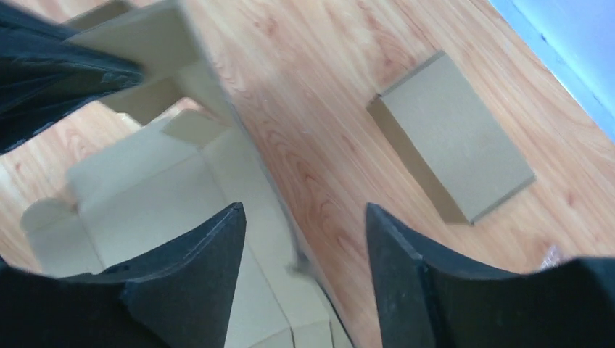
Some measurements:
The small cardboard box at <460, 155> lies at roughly 34.4 centimeters from the camera.
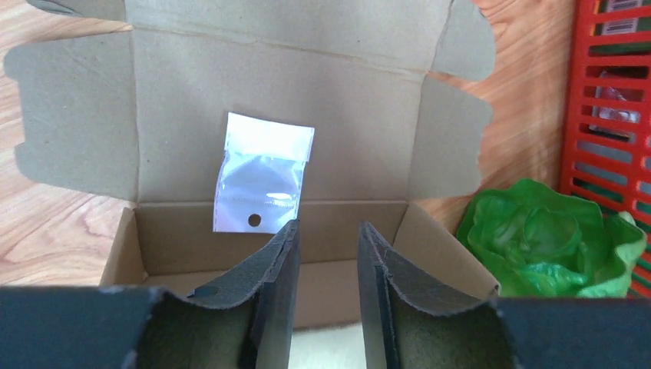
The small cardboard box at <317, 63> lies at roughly 19.5 centimeters from the camera.
